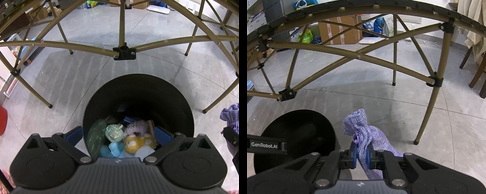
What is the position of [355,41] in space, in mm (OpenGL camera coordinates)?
(-130, 721, -1568)

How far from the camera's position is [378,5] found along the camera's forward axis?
0.19m

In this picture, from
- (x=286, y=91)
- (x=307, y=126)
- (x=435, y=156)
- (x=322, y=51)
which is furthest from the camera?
(x=435, y=156)

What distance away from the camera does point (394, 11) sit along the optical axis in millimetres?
193

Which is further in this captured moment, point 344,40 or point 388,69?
point 344,40

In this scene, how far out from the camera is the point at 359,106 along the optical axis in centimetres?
69.0

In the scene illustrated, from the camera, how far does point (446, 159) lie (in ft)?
1.40

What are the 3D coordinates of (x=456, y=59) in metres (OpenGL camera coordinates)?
(1.077, 0.495, -1.236)

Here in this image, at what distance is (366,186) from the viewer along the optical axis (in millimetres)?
48

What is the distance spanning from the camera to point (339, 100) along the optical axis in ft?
2.41

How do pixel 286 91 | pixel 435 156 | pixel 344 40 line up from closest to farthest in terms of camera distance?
pixel 286 91
pixel 435 156
pixel 344 40

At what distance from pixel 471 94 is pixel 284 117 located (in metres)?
1.12

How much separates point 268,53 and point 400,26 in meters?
2.40

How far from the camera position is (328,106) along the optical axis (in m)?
0.70

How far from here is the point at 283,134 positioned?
0.986 ft

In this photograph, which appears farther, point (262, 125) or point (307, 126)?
point (262, 125)

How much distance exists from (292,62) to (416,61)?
1052mm

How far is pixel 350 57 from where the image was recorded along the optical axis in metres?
0.25

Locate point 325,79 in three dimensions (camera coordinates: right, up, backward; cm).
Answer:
(-30.8, 14.0, -93.4)

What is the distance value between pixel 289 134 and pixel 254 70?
212.6 centimetres

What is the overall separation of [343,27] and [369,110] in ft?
4.19

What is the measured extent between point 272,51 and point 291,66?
7.840 ft

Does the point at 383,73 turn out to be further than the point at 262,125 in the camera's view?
Yes
